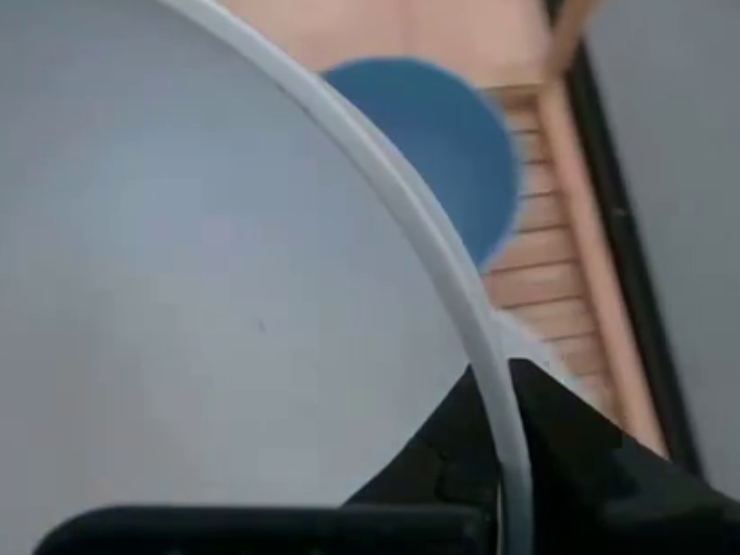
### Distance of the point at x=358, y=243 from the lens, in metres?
0.108 metres

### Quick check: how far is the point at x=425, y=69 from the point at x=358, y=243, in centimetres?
27.2 centimetres

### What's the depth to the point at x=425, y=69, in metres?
0.350 metres

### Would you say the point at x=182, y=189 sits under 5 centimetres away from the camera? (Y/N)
N

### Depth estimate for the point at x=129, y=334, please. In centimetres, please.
13.6 centimetres

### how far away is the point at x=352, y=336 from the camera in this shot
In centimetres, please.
11.7 centimetres

